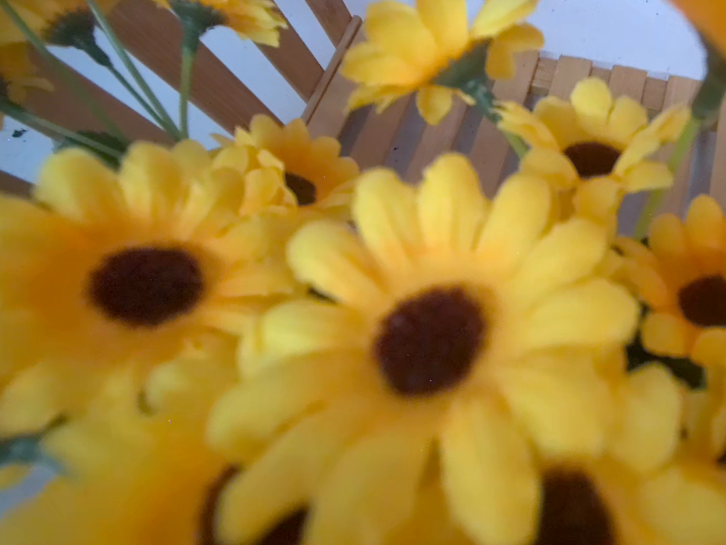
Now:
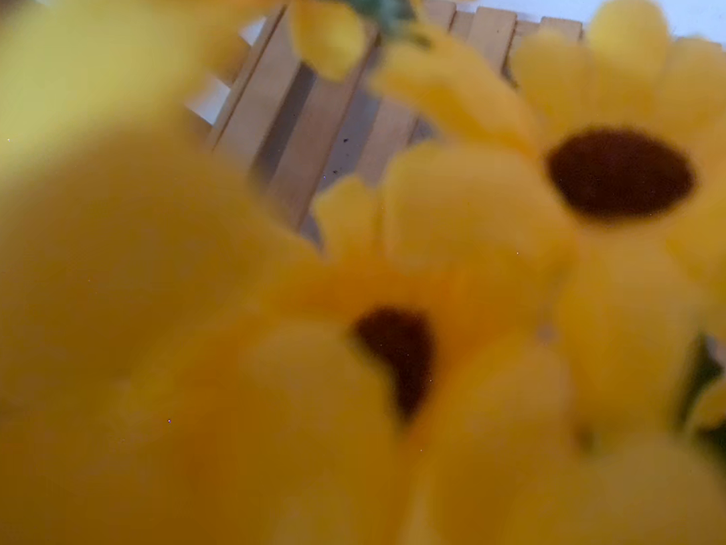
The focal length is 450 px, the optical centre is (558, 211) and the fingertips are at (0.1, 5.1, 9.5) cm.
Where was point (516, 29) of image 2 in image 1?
[538, 64]
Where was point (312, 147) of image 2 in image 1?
[374, 150]
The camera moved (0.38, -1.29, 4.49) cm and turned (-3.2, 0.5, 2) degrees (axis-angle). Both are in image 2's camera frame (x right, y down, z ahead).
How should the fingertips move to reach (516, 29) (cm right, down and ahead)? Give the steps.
Same point in image 1: (538, 64)
Lens distortion: small, but non-square pixels can throw off triangulation
Estimated depth ≈ 21.0 cm
Right of the camera ≈ -2.0 cm
Down from the camera ≈ -7.9 cm
From the fingertips = (right, down, depth) - fingertips = (-2.0, -7.9, 21.0) - (0.1, 5.1, 9.5) = (-2.1, -13.0, 11.5) cm
Between the fingers? no
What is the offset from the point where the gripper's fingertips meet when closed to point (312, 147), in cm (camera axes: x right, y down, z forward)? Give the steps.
Same point in image 1: (374, 150)
Lens distortion: small
Without the rotation = (374, 150) rotated by (3.2, -0.5, -2) degrees = (365, 131)
Disparity in x = 365 - 312 = 53 px
Pixels from centre = 365 - 558 = -193 px
Depth = (focal length * move right - pixels from centre * move ahead) / disparity = (450 * 0.38 - (-193) * 4.49) / 53 = (171 - (-866.57)) / 53 = 1037.57 / 53 = 19.6 cm
Right of the camera ≈ -10.7 cm
Down from the camera ≈ -2.6 cm
From the fingertips = (right, down, depth) - fingertips = (-10.7, -2.6, 19.6) - (0.1, 5.1, 9.5) = (-10.8, -7.7, 10.1) cm
Between the fingers? no
